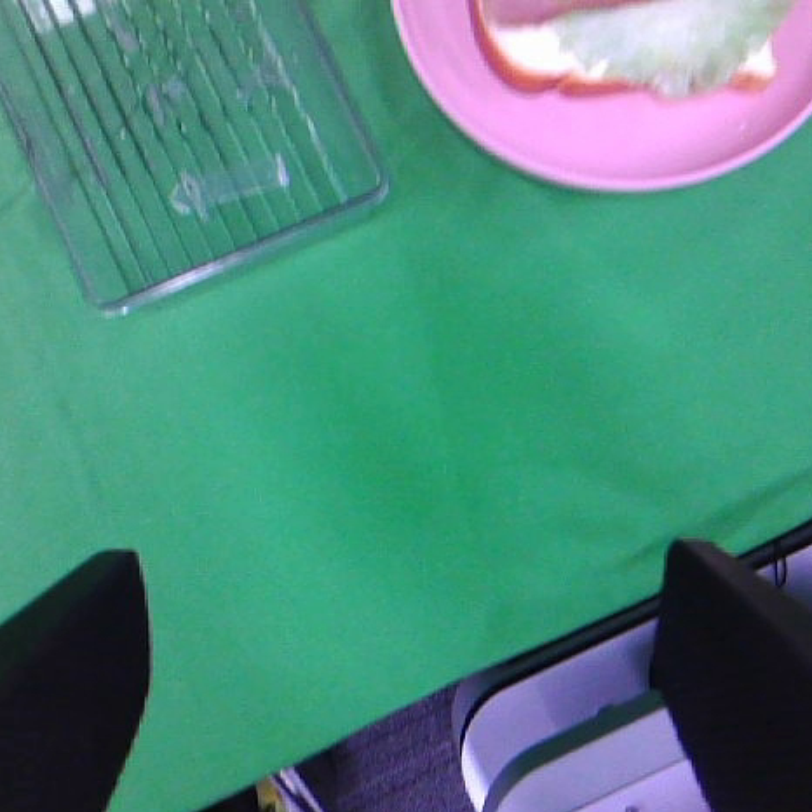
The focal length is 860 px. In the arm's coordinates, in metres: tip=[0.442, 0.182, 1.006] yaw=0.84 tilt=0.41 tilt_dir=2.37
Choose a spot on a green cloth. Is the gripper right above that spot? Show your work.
Green cloth: at (391, 457)
Where the gripper would land: (377, 480)
Gap right in the picture ≈ 0.006 m
Gap up in the picture ≈ 0.010 m
Picture right, in the arm's axes = (cos(yaw), sin(yaw)) = (cos(0.84), sin(0.84)) = (0.667, 0.745)
Picture up, in the arm's axes = (-sin(yaw), cos(yaw)) = (-0.745, 0.667)
Move = gap right × picture right + gap up × picture up = 0.006 × (0.667, 0.745) + 0.010 × (-0.745, 0.667) = (-0.003, 0.011) m
Target = tip + move = (0.442, 0.182) + (-0.003, 0.011) = (0.439, 0.193) m
Length of the move = √((-0.003)² + 0.011²) = 0.011 m
Lined up (within 0.02 m)? 0.011 < 0.02, so yes
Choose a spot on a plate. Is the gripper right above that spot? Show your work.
Plate: at (638, 140)
Where the gripper would land: (377, 480)
Gap right in the picture ≈ 0.118 m
Gap up in the picture ≈ 0.159 m
Picture right, in the arm's axes = (cos(yaw), sin(yaw)) = (cos(0.84), sin(0.84)) = (0.667, 0.745)
Picture up, in the arm's axes = (-sin(yaw), cos(yaw)) = (-0.745, 0.667)
Move = gap right × picture right + gap up × picture up = 0.118 × (0.667, 0.745) + 0.159 × (-0.745, 0.667) = (-0.040, 0.194) m
Target = tip + move = (0.442, 0.182) + (-0.040, 0.194) = (0.402, 0.376) m
Length of the move = √((-0.040)² + 0.194²) = 0.198 m
Lined up (within 0.02 m)? 0.198 ≥ 0.02, so no
